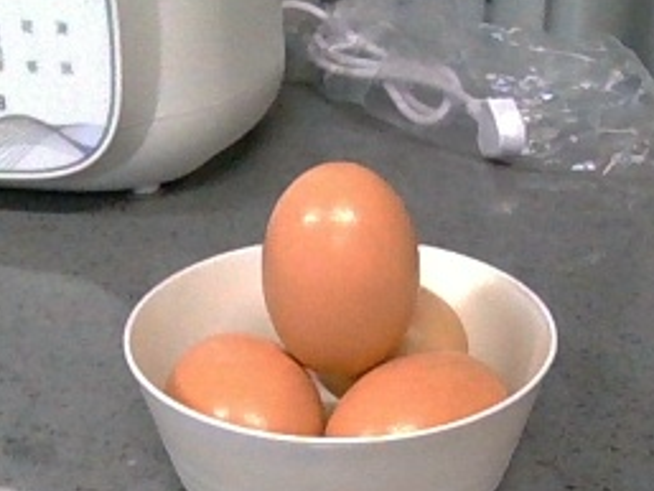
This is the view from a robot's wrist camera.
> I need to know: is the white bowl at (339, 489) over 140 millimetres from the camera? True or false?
true
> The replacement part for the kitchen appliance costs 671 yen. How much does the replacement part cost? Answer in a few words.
671 yen
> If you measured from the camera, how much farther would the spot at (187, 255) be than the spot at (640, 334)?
67 millimetres
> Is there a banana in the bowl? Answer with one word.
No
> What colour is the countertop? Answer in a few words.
Dark grey
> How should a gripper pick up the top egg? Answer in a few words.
Gently, with a light grip
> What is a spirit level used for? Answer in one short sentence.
It is used to check whether a surface is perfectly horizontal or vertical.
